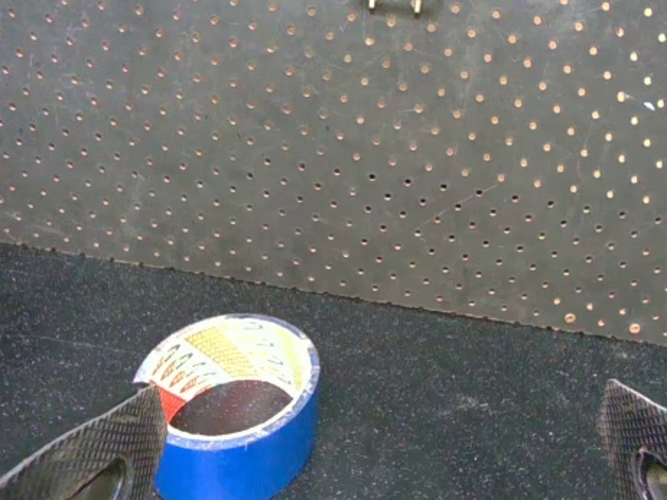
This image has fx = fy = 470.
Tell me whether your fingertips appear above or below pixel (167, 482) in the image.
above

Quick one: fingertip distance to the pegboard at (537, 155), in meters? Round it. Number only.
0.26

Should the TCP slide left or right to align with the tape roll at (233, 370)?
left

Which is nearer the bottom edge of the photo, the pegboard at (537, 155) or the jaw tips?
the jaw tips

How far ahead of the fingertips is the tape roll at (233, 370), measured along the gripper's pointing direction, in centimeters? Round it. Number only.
14

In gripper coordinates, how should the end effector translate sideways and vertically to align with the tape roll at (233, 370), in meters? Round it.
left: 0.09 / down: 0.13

